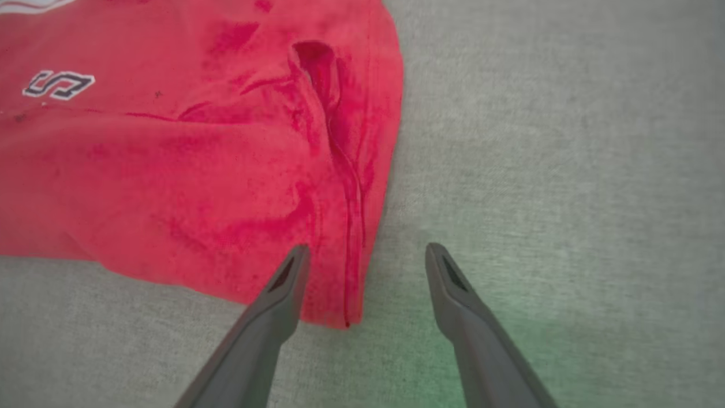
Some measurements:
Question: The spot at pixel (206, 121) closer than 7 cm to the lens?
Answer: no

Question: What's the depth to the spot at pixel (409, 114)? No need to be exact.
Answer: approximately 14 cm

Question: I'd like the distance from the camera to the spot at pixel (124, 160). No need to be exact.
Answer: approximately 15 cm

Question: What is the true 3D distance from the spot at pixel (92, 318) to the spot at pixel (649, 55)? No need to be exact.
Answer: approximately 32 cm

